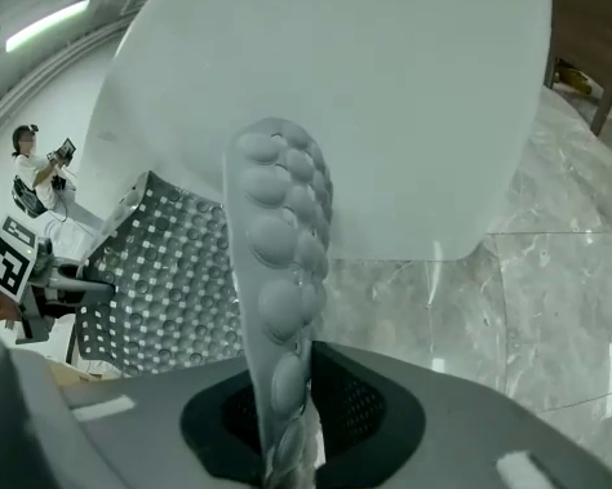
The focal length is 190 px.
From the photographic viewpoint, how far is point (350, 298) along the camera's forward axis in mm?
437

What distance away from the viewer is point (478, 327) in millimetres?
291

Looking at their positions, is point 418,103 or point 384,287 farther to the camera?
point 384,287

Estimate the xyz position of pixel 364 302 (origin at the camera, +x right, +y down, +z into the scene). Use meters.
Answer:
(0.133, 0.132, 0.419)

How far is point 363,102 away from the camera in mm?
164

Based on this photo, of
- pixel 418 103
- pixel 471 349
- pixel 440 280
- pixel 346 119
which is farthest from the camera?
pixel 440 280

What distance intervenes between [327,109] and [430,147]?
4.78 inches

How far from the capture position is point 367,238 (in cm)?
37.6

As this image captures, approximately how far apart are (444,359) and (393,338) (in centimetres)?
11.3

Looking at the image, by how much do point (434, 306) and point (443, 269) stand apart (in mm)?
86

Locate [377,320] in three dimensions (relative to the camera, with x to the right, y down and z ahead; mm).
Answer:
(154, 165, 390)

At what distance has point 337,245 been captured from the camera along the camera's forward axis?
0.434 meters

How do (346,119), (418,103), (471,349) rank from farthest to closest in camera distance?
(471,349) → (346,119) → (418,103)

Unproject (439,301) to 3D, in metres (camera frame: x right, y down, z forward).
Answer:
(0.278, 0.118, 0.348)

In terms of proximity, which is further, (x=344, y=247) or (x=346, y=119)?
(x=344, y=247)

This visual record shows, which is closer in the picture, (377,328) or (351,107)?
(351,107)

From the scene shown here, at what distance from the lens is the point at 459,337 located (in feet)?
0.987

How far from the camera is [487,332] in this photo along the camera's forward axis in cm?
27.8

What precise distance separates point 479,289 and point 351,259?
299 millimetres

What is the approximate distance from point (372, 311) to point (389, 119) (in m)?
0.367

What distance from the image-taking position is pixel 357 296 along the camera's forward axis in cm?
43.4

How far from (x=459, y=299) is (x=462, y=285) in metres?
0.032

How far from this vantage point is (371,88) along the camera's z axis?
0.491ft
